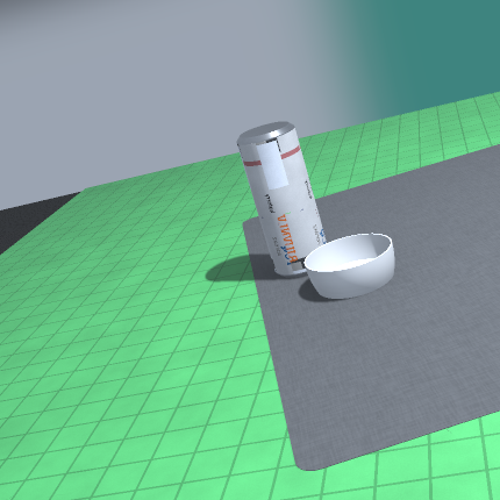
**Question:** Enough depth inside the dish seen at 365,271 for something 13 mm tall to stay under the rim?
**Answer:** Yep

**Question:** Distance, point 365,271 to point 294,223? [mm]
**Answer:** 94 mm

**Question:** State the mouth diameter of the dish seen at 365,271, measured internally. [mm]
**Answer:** 73 mm

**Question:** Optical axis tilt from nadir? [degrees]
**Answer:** 72°

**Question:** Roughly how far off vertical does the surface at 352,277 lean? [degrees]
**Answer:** 5°

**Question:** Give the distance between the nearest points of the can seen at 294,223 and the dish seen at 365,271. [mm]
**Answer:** 14 mm

